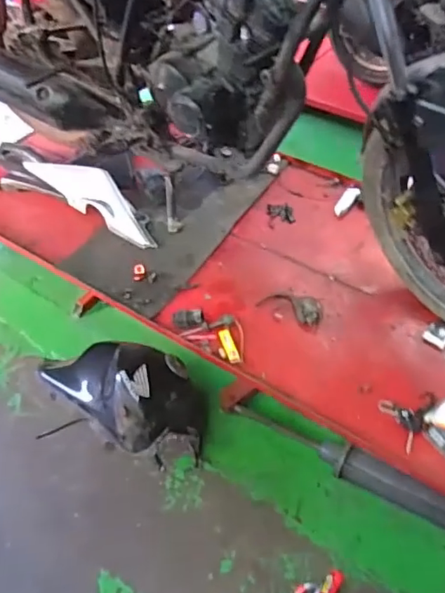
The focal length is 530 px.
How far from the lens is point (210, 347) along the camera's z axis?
121.7 centimetres

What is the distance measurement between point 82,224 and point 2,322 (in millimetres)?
672

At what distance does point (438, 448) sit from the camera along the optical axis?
98.1 centimetres

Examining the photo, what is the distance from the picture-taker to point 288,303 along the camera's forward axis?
1.274 metres

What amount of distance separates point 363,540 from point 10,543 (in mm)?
947

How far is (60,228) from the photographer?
5.225 feet

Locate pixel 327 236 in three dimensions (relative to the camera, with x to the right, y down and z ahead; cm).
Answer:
(28.5, -16.2, 142.5)

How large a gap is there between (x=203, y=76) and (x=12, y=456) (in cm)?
122.4

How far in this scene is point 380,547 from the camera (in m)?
1.330

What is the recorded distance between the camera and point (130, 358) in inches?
57.17

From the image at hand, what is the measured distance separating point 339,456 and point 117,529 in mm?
634

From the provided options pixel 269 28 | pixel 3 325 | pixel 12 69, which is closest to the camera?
pixel 269 28

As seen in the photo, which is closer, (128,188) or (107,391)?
(107,391)

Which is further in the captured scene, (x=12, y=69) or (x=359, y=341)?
(x=12, y=69)

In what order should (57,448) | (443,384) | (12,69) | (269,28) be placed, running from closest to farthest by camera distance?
(269,28)
(443,384)
(12,69)
(57,448)

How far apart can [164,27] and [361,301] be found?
730mm

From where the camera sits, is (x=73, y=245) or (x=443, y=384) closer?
(x=443, y=384)

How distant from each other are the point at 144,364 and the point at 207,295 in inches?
10.97

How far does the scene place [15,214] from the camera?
5.486ft

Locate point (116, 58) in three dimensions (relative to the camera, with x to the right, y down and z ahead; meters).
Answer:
(-0.219, -0.502, 1.186)

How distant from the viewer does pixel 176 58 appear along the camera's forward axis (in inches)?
44.30

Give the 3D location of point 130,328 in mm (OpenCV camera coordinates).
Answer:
(-330, 122, 1993)

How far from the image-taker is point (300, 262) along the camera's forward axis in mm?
1387
